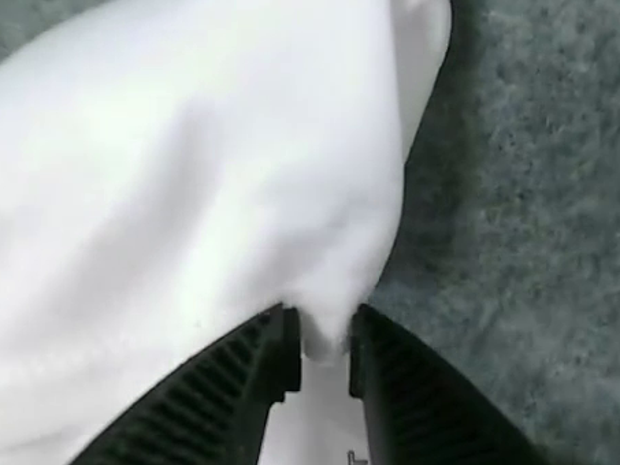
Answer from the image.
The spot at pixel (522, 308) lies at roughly 13.4cm from the camera.
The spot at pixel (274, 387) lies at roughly 11.7cm from the camera.
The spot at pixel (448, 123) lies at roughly 12.8cm from the camera.
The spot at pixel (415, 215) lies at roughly 13.5cm from the camera.
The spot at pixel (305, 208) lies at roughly 12.0cm from the camera.
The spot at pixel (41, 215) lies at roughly 12.9cm from the camera.
